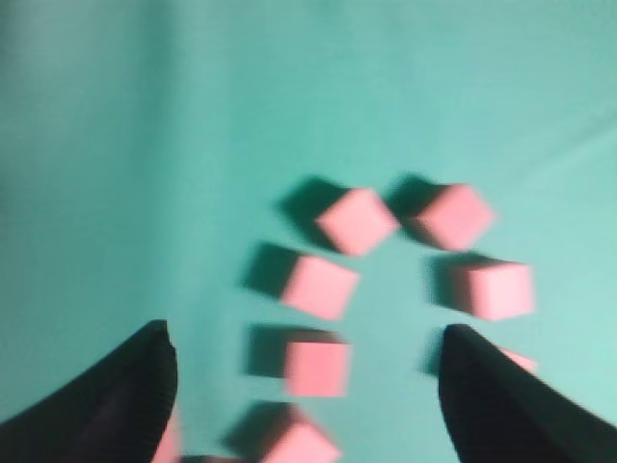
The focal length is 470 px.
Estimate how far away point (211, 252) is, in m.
0.280
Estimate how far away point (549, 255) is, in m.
0.316
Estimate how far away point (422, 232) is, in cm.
29.6
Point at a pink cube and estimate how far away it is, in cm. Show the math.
Pixel: (359, 221)
Endpoints: (339, 200), (376, 244)
Span in pixels = sqrt((376 - 339)^2 + (244 - 200)^2) = 57 px
Real span: about 3.3 cm
Depth = focal length * real span / span in pixels = 470 * 3.3 / 57 = 27.2 cm
